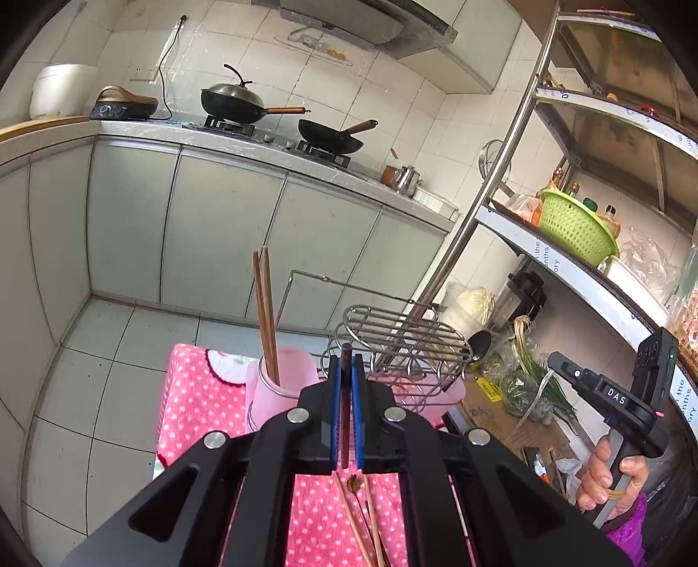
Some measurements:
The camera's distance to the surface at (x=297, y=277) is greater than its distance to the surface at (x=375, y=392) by 102 centimeters.
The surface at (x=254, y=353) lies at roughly 109 centimeters from the camera.
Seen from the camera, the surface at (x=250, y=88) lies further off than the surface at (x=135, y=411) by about 40 centimeters.
